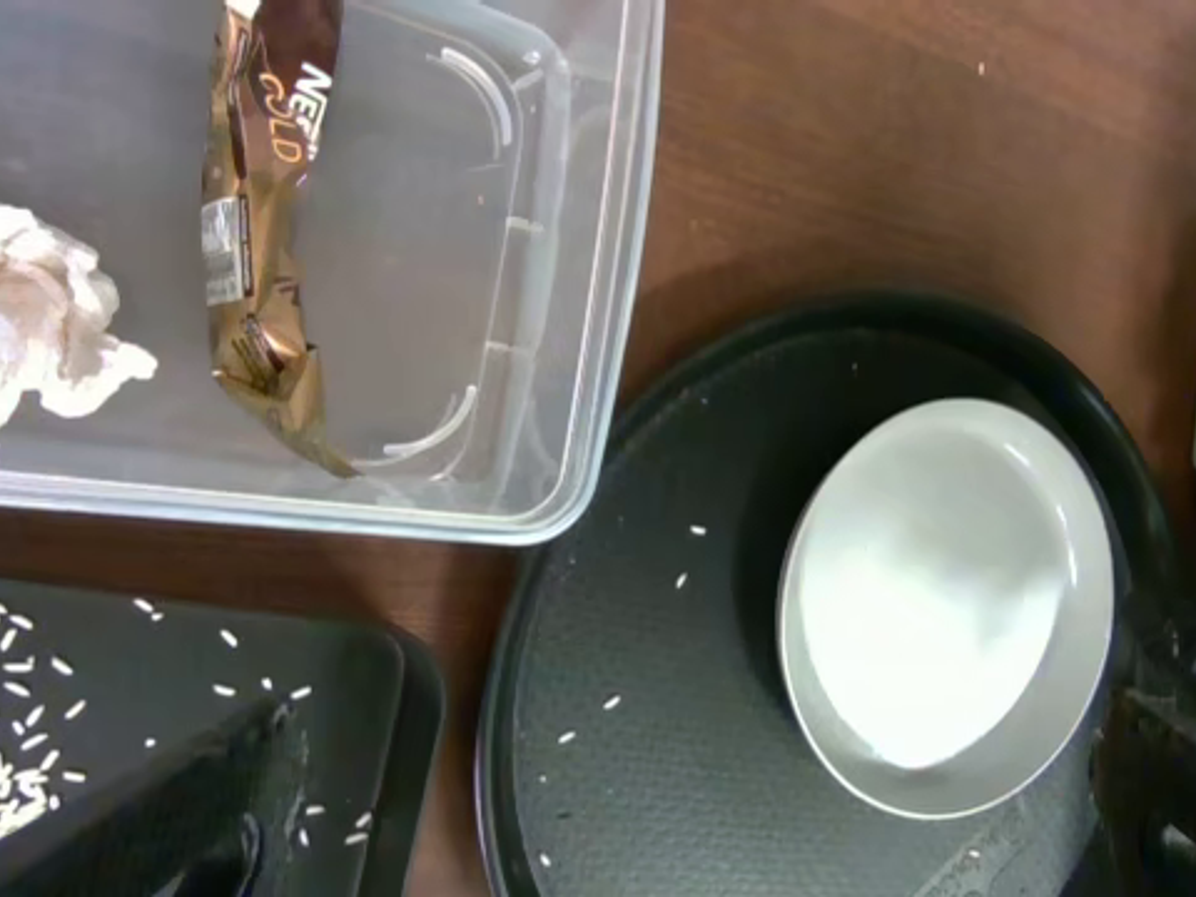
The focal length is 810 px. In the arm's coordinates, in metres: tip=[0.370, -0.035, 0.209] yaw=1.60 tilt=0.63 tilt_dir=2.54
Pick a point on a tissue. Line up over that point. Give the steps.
Tissue: at (11, 290)
Where the gripper would land: (471, 560)
Offset right in the picture ≈ -0.124 m
Offset up in the picture ≈ 0.079 m
Picture right, in the arm's axes = (cos(yaw), sin(yaw)) = (cos(1.60), sin(1.60)) = (-0.029, 1.000)
Picture up, in the arm's axes = (-sin(yaw), cos(yaw)) = (-1.000, -0.029)
Move = offset right × picture right + offset up × picture up = -0.124 × (-0.029, 1.000) + 0.079 × (-1.000, -0.029) = (-0.075, -0.126) m
Goal = tip + move = (0.370, -0.035) + (-0.075, -0.126) = (0.295, -0.161) m
Length of the move = √((-0.075)² + (-0.126)²) = 0.147 m
Lined up before moving (within 0.02 m)? 0.147 ≥ 0.02, so no
